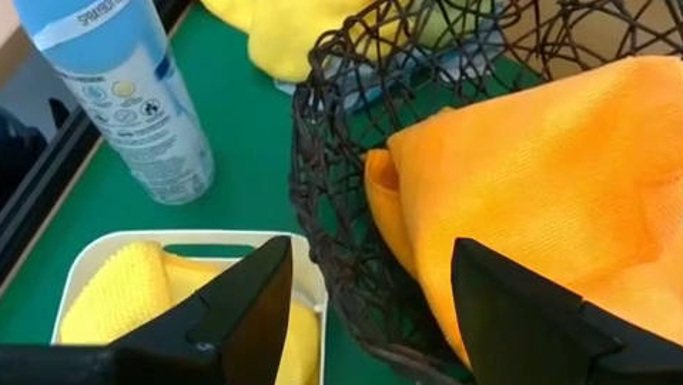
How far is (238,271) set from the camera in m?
0.08

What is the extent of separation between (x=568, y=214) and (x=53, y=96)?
114.8cm

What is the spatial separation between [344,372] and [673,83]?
0.23 m

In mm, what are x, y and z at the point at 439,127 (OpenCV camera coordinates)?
(60, -40, 284)

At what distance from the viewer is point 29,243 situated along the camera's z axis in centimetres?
32.5

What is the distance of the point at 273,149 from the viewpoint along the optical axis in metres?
0.37

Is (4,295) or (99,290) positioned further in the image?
(4,295)

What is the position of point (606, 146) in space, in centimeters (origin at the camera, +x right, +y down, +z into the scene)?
(12.5, -2.2, 22.2)

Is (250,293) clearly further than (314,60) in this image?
No

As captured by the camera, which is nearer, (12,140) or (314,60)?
(314,60)

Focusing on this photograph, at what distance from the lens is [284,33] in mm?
373

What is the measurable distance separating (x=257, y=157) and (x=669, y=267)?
0.28 metres

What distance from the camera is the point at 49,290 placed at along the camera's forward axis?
310 mm

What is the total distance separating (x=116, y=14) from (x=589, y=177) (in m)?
0.23

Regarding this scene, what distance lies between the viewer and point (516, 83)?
0.38 meters

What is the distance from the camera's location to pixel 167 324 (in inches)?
2.54

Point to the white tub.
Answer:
[93, 263]

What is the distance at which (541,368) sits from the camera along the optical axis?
0.07 metres
